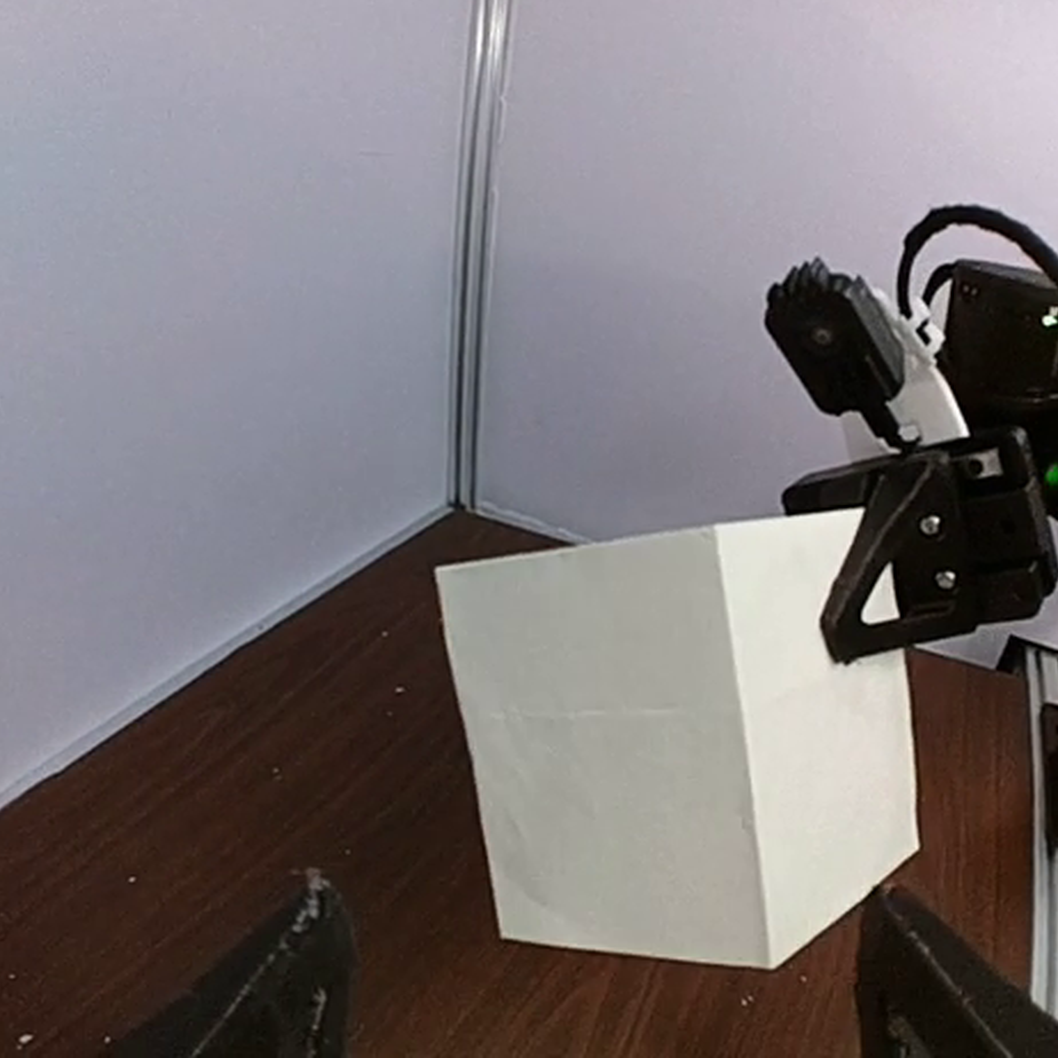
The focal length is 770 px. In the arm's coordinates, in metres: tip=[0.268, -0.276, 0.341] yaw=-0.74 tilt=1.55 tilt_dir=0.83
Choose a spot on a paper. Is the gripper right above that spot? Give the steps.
Paper: pixel (697, 782)
Going straight down, the gripper lands: below the picture
Gap right in the picture ≈ 0.029 m
Gap up in the picture ≈ 0.090 m
Picture right, in the arm's axes = (cos(yaw), sin(yaw)) = (cos(-0.74), sin(-0.74)) = (0.738, -0.674)
Picture up, in the arm's axes = (-sin(yaw), cos(yaw)) = (0.674, 0.738)
Move = gap right × picture right + gap up × picture up = 0.029 × (0.738, -0.674) + 0.090 × (0.674, 0.738) = (0.082, 0.047) m
Goal = tip + move = (0.268, -0.276) + (0.082, 0.047) = (0.350, -0.229) m
Length of the move = √(0.082² + 0.047²) = 0.095 m
Lined up (within 0.02 m)? 0.095 ≥ 0.02, so no
